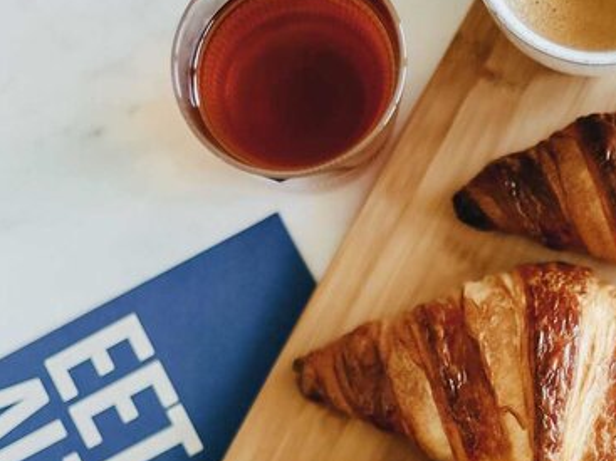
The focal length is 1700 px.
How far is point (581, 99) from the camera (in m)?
0.559
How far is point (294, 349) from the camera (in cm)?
55.5
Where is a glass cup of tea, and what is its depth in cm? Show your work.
Position in the image: (289, 64)
Edges: (178, 29), (400, 99)
Size in pixels = √((400 - 178)² + (99 - 29)²) = 233 px
Physical size ≈ 7.5 cm
Distance from the camera = focal length · physical size / size in pixels = 1700 · 7.5 / 233 = 54.7 cm
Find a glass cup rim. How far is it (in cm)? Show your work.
Position in the image: (185, 62)
Edges: (180, 17), (400, 104)
Size in pixels = √((400 - 180)² + (104 - 17)²) = 237 px
Physical size ≈ 7.4 cm
Distance from the camera = focal length · physical size / size in pixels = 1700 · 7.4 / 237 = 53.1 cm
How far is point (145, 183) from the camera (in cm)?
57.1
